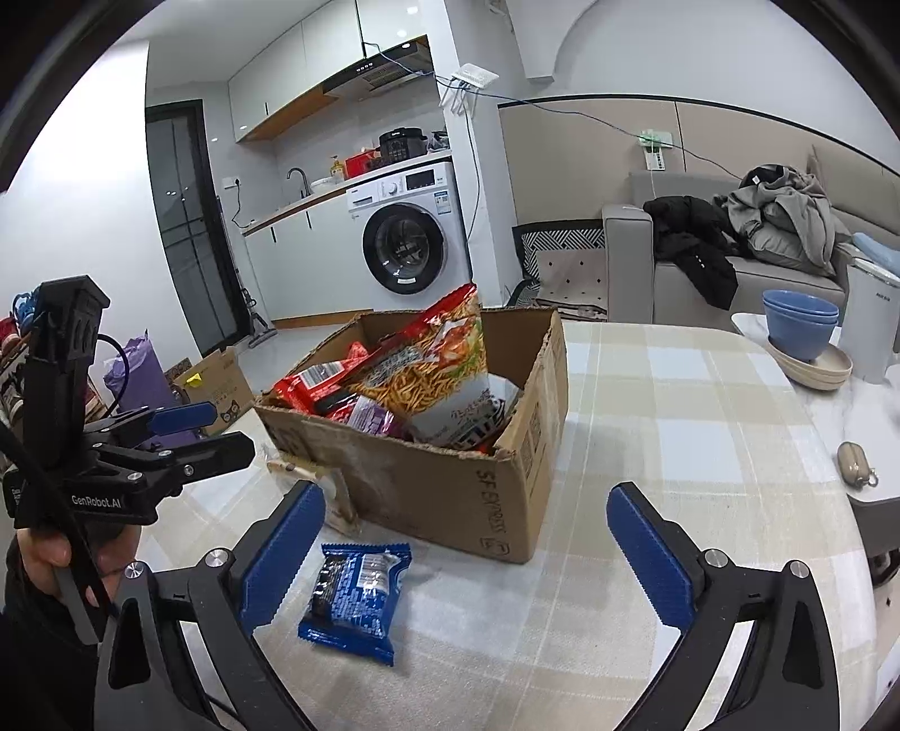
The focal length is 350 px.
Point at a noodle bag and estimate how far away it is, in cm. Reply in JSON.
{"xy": [426, 374], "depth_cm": 16.3}
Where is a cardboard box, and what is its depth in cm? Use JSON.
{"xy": [479, 504], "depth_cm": 16.4}
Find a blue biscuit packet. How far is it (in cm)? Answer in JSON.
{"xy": [354, 598], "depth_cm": 16.2}
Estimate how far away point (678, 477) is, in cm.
22.2
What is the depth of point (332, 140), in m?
1.86
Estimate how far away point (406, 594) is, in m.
0.19
